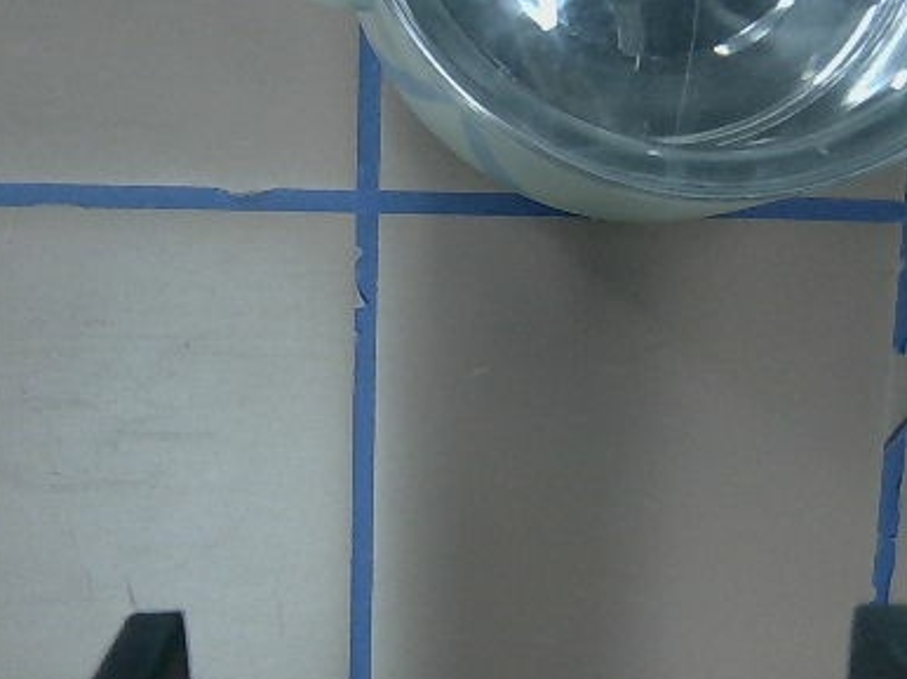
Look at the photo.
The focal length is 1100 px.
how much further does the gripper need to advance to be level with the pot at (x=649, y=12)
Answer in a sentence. Measured along the approach axis, the fingertips are short of the pot by 30.5 cm.
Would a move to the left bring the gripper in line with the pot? No
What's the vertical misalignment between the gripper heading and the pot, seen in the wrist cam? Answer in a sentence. On the wrist cam picture, the pot is away from where the fingers aim, vertically, by 12.0 cm up.
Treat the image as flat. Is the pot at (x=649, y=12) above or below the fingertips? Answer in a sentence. The pot at (x=649, y=12) appears above the fingertips in the image.
